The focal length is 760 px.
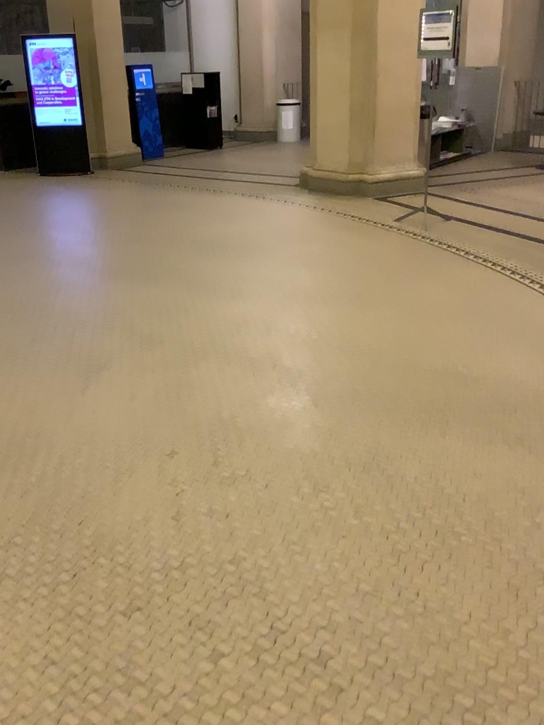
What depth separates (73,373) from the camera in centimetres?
381

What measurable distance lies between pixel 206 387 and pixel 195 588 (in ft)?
4.81

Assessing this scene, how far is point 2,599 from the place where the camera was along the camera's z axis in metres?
2.23

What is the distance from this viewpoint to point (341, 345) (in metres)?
4.07

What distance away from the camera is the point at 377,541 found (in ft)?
8.11

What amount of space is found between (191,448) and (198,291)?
6.77 feet

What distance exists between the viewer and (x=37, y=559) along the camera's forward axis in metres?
2.40

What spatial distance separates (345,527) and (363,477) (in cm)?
34

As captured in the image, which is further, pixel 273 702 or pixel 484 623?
pixel 484 623

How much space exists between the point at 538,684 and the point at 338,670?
19.5 inches

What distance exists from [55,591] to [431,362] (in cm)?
223

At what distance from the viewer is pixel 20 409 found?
11.3 ft

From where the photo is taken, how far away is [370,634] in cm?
208

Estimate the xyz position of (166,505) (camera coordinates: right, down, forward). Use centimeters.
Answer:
(-37, 51, 270)

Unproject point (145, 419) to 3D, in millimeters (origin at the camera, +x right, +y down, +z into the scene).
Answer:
(-557, 253, 3326)

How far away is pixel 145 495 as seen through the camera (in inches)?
109

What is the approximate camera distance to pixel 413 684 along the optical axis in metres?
1.92

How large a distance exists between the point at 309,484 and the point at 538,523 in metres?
0.80

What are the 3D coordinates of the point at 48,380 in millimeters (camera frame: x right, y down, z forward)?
(-1104, 90, 3732)
